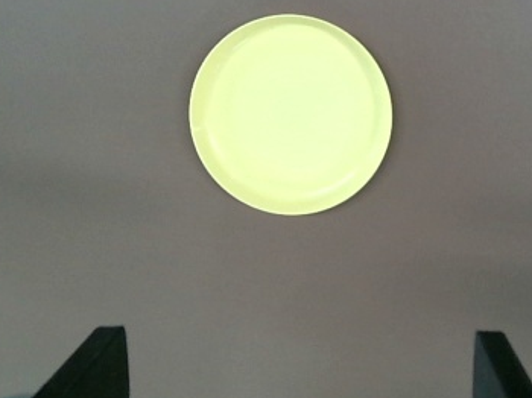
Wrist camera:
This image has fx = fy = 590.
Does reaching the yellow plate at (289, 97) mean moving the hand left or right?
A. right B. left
B. left
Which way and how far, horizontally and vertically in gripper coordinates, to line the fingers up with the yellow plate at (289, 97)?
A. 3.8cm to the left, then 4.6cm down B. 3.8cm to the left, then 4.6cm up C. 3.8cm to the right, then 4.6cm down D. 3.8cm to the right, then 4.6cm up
B. 3.8cm to the left, then 4.6cm up
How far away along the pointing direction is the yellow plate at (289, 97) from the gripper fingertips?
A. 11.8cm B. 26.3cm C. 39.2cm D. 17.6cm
C. 39.2cm
